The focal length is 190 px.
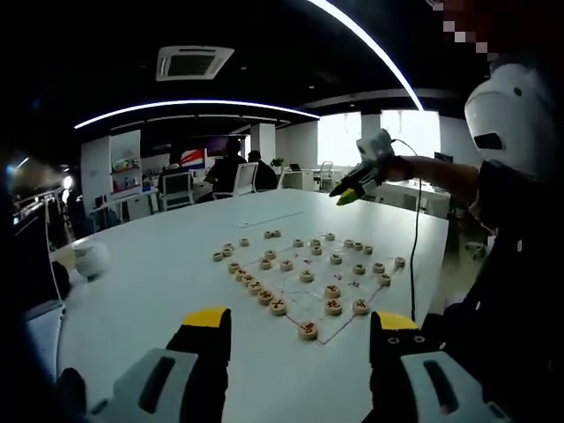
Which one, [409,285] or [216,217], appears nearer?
[409,285]

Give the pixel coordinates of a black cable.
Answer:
(411, 256)

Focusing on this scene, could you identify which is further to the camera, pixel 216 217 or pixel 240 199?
pixel 240 199

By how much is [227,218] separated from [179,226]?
0.212 meters

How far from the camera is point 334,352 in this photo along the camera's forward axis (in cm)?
18.9

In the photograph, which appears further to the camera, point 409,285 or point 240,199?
point 240,199

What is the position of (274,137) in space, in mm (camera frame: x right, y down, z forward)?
(-724, -3109, 5851)

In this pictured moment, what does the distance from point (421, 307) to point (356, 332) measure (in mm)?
132

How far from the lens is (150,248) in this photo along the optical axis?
450 mm

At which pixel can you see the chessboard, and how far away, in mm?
(304, 295), 299 mm

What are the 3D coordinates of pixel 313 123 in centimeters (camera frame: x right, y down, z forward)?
(56.0, -324.9, 518.1)

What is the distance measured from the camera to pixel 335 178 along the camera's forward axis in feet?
14.988

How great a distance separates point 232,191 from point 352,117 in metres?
4.158

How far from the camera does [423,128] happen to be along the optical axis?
122.38 inches

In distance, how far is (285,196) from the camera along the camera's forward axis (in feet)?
3.744

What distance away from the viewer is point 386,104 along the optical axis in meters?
3.480

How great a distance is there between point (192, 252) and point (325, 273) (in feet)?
1.140

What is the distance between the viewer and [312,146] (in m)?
5.410

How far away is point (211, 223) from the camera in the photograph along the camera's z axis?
67.4cm
